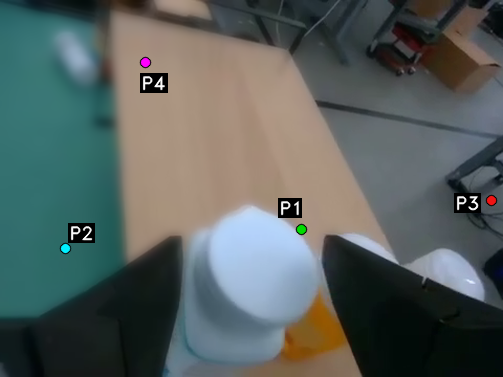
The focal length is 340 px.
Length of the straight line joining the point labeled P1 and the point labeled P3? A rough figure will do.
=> 2.8 m
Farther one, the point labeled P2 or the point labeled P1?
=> the point labeled P2
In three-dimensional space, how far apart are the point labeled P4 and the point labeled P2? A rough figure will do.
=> 0.2 m
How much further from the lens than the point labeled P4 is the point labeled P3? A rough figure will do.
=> 2.2 m
